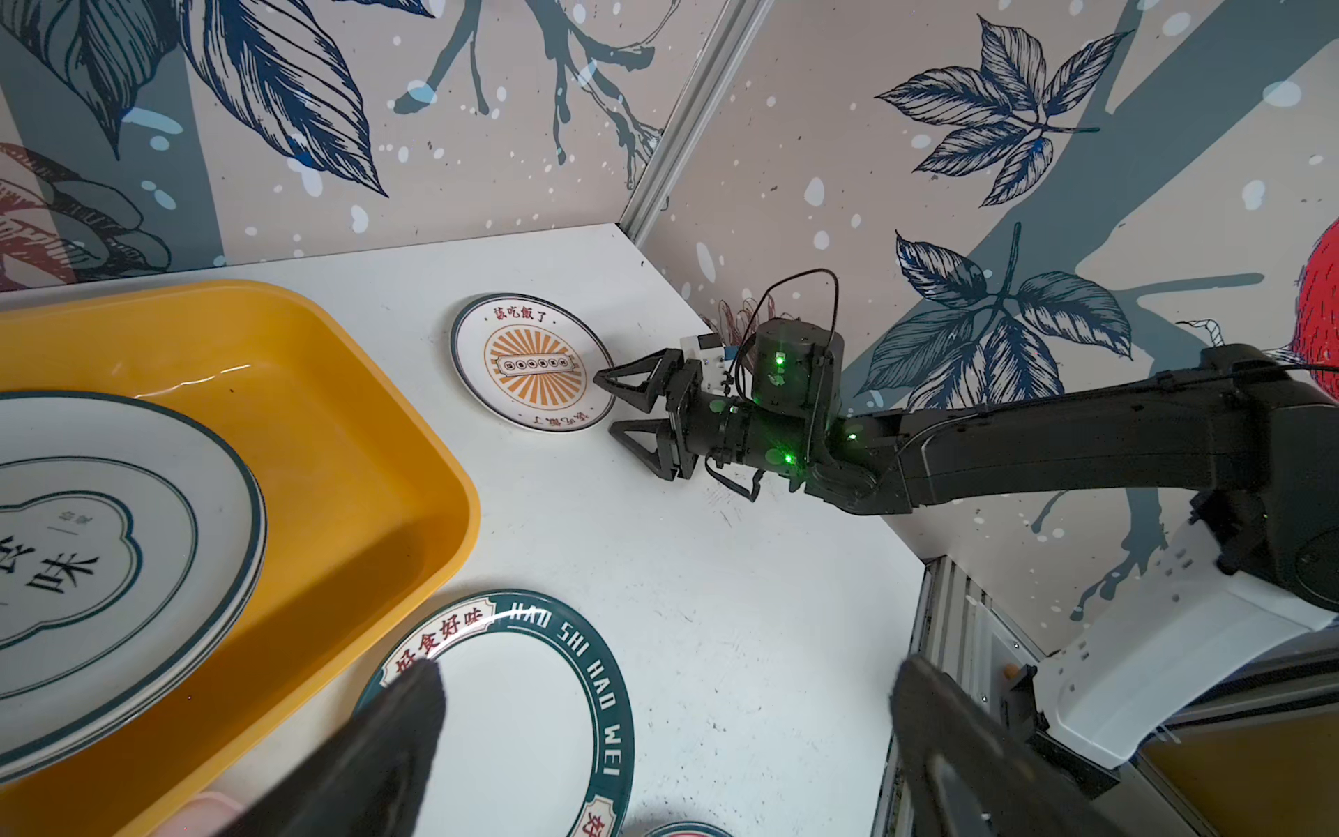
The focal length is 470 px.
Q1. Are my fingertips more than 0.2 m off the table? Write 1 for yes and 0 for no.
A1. 1

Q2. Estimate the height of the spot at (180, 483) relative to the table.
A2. 0.036 m

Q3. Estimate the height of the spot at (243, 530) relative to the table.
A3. 0.044 m

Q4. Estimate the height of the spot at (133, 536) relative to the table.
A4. 0.033 m

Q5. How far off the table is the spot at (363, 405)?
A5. 0.044 m

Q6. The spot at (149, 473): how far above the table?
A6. 0.035 m

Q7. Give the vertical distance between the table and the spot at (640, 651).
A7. 0.000 m

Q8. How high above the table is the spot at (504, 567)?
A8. 0.000 m

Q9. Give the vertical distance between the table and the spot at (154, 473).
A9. 0.035 m

